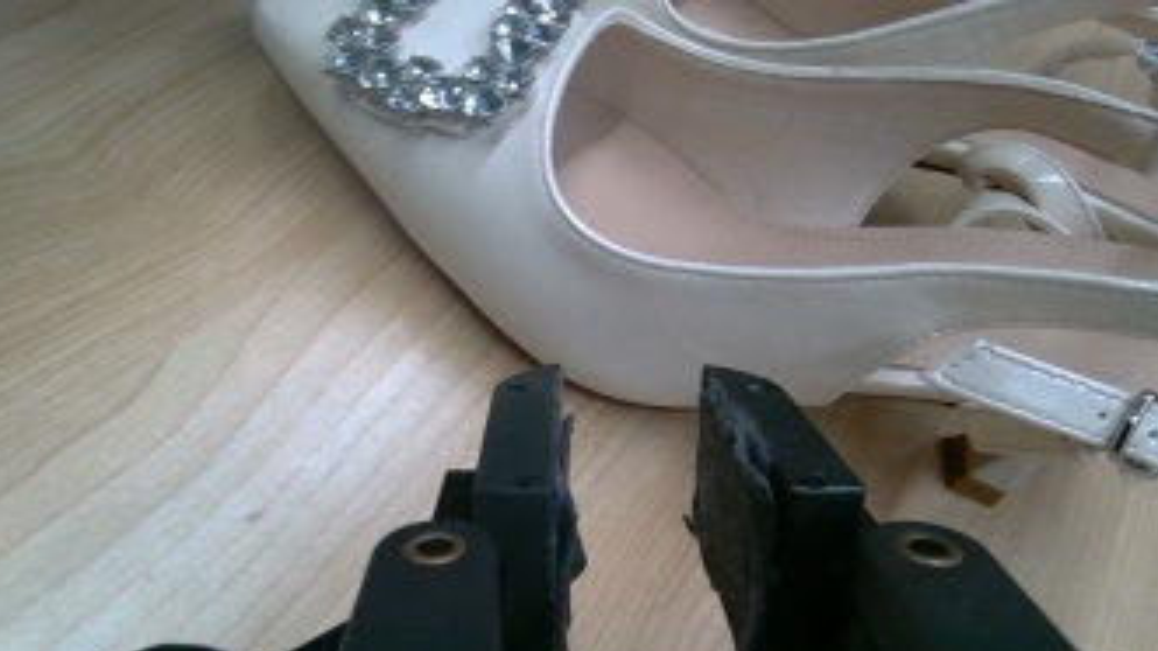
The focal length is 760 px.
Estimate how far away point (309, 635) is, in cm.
13.5
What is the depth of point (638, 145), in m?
0.20
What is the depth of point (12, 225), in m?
0.15
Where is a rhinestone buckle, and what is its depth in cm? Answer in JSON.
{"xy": [425, 96], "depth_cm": 14.5}
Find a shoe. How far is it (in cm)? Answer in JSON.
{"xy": [673, 148], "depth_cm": 19.5}
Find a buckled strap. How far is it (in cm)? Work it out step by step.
Location: (1131, 425)
Edges: (1047, 426), (1070, 371)
Span in pixels = √((1070 - 1047)² + (426 - 371)²) = 60 px
Physical span ≈ 1.0 cm
Distance from the camera = focal length × physical span / span in pixels = 760 × 1.0 / 60 = 12.7 cm
